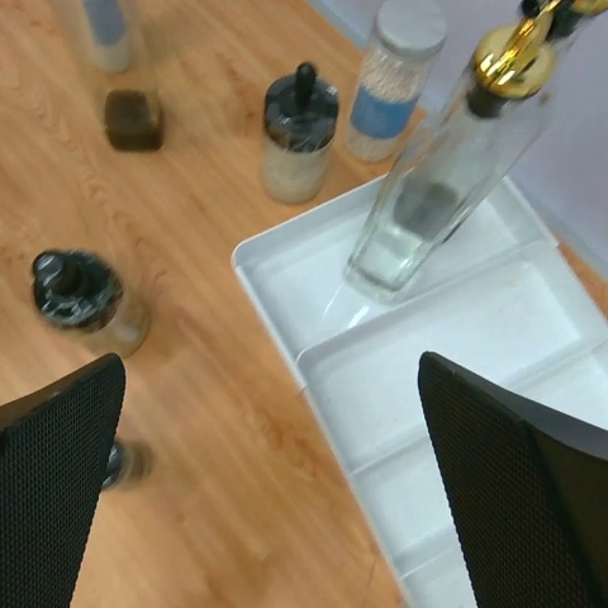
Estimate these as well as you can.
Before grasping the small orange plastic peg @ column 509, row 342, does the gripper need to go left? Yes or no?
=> This photo doesn't show any small orange plastic peg.
